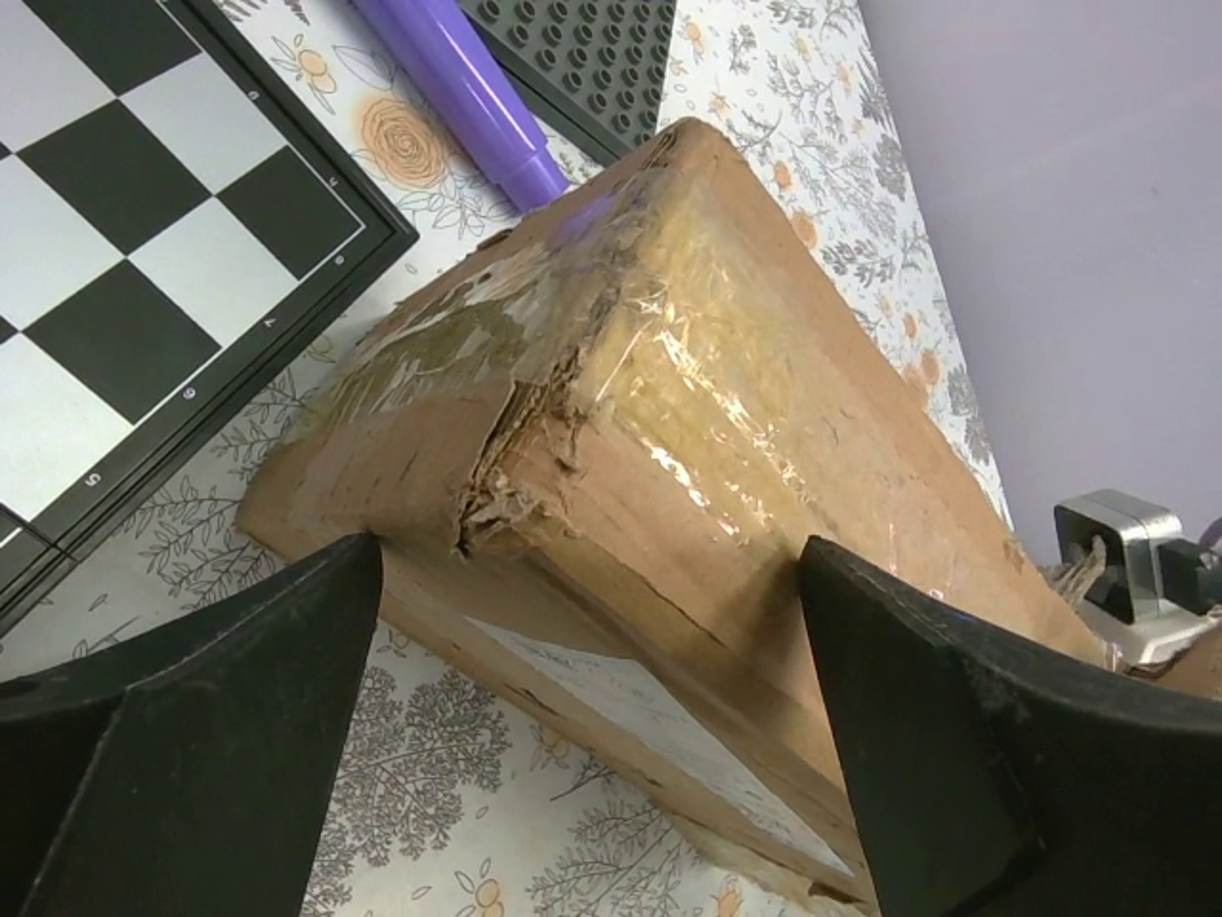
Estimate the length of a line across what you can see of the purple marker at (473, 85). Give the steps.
Real size ≈ 3.0 cm
Edges: (438, 112), (498, 67)
Size in the image = √((498 - 438)² + (112 - 67)²) = 75 px
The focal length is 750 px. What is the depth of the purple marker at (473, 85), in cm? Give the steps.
Depth = focal length · real size / size in the image = 750 · 3.0 / 75 = 30.0 cm
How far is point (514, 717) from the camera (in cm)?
29.3
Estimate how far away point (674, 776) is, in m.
0.23
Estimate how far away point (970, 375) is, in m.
0.69
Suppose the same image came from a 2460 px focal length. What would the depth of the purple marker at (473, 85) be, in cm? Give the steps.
Depth = focal length · real size / size in the image = 2460 · 3.0 / 75 = 98.4 cm
